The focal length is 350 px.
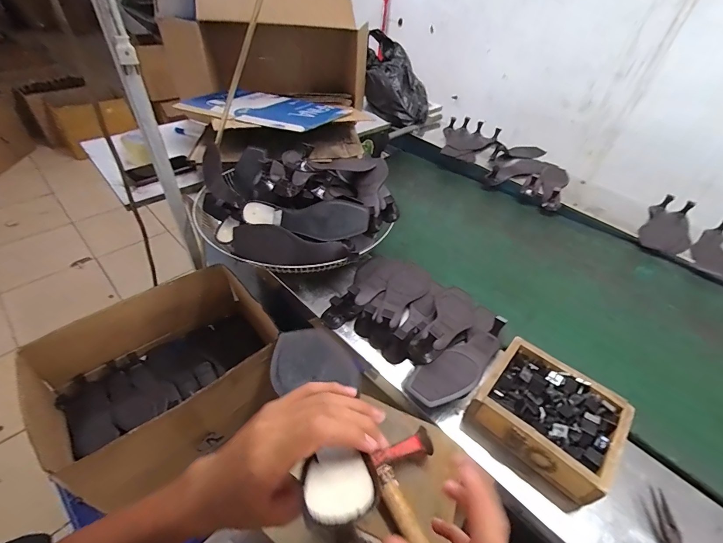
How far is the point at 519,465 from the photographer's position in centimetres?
49.2

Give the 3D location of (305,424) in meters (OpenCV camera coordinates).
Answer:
(-0.036, 0.099, 0.226)

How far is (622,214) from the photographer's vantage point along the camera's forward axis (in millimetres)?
958

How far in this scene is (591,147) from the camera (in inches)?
65.72

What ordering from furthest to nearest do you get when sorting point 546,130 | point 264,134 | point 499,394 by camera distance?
point 546,130
point 264,134
point 499,394

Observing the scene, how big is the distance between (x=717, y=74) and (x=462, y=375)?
171.3 centimetres

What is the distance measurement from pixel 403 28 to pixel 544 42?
2.599 ft

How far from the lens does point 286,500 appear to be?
23.4 cm

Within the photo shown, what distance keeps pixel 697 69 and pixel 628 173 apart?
42.8 centimetres

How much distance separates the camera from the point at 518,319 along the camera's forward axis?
0.73 m

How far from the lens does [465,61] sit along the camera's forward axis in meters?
1.91

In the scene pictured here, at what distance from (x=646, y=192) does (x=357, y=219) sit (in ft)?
5.42

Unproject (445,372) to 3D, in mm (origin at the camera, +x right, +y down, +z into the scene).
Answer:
(127, 152, 525)

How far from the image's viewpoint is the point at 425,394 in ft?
1.64

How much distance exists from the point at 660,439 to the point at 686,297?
355 millimetres

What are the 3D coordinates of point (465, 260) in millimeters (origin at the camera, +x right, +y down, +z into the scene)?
(248, -27, 834)

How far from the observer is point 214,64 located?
1160mm

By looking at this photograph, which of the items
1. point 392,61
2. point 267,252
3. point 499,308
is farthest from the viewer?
point 392,61

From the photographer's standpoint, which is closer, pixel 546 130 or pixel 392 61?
pixel 392 61

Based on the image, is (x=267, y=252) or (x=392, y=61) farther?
(x=392, y=61)

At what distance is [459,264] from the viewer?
2.681 ft

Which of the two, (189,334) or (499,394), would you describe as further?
(189,334)

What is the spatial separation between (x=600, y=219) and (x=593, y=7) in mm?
1184
